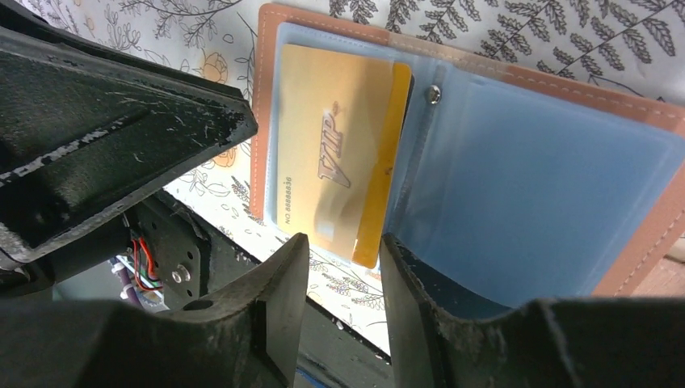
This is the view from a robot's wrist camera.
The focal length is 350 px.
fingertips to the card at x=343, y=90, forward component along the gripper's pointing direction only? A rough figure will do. 3 centimeters
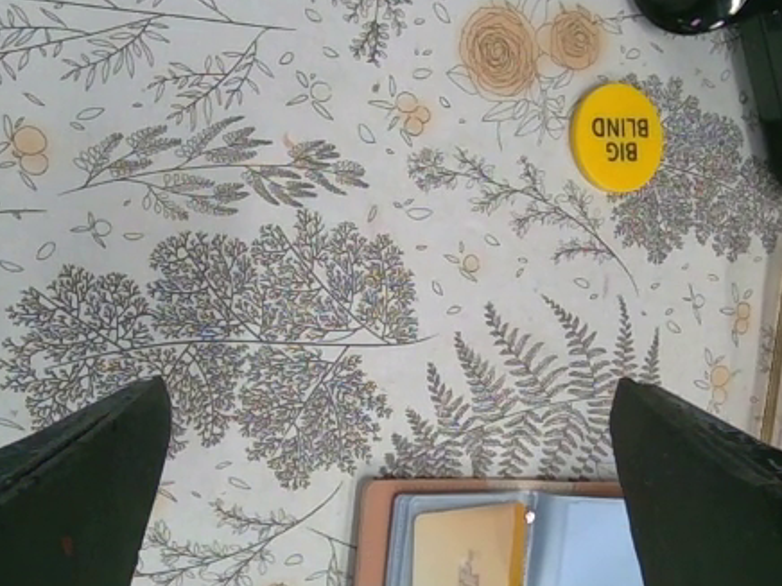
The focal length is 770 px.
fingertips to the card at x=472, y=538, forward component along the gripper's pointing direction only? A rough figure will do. 5 centimeters
